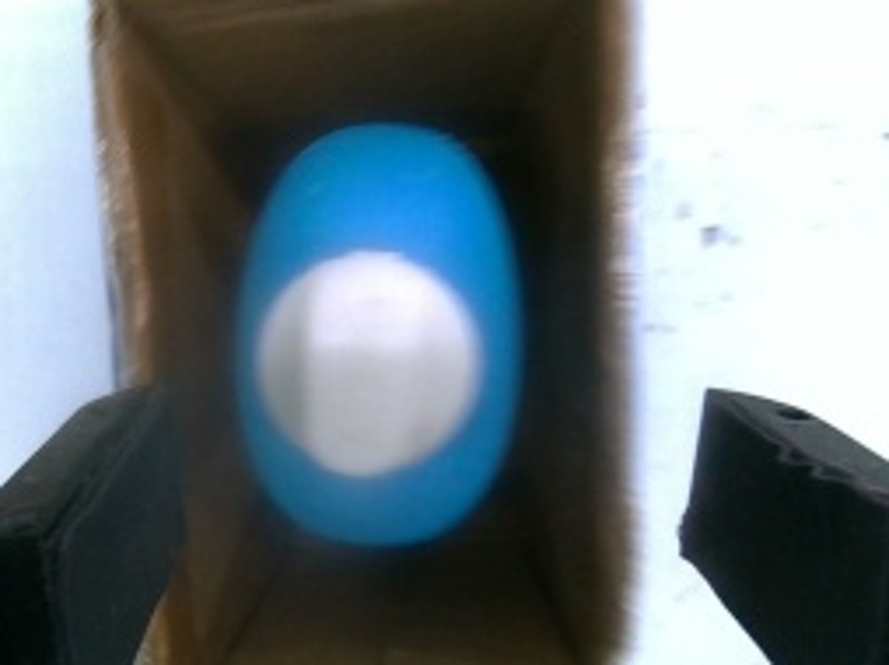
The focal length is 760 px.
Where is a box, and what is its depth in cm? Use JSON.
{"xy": [327, 40], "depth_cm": 17.2}
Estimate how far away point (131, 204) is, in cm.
14.8
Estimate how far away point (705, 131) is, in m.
0.293
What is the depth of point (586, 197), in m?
0.155
